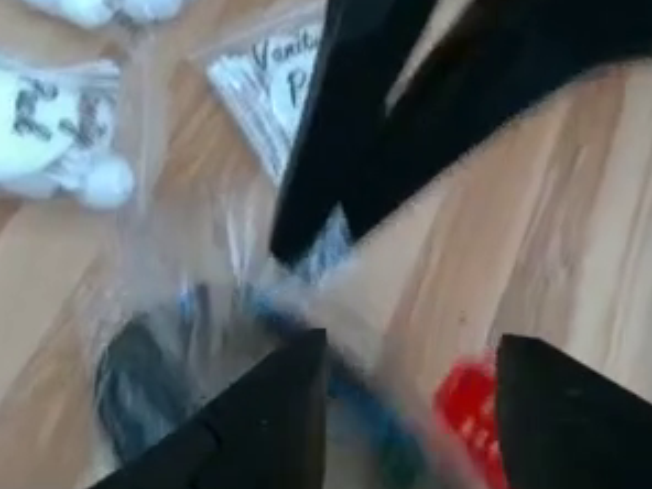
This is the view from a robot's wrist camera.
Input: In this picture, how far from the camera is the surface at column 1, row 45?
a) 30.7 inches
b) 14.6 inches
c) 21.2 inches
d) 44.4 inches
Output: b
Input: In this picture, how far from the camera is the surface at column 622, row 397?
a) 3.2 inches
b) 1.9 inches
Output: a
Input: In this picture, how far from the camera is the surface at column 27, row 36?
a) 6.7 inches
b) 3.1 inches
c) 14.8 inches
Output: c
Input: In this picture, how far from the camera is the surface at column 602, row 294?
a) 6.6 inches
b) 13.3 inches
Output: b
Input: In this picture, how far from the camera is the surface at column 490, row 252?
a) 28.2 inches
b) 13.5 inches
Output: b
